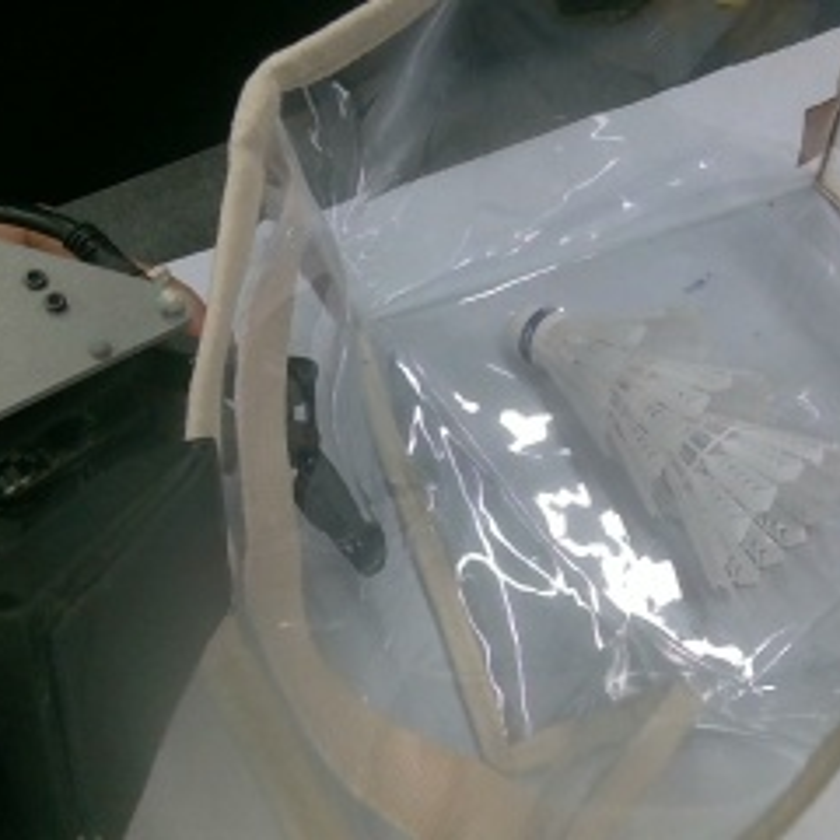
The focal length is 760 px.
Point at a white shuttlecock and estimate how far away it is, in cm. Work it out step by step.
Location: (736, 477)
Edges: (610, 318), (798, 540)
Span in pixels = √((798 - 610)² + (540 - 318)²) = 291 px
Actual span ≈ 12.2 cm
Distance from the camera = focal length × actual span / span in pixels = 760 × 12.2 / 291 = 31.9 cm
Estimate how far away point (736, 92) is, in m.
0.410
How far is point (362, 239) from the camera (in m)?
0.385
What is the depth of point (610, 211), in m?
0.375
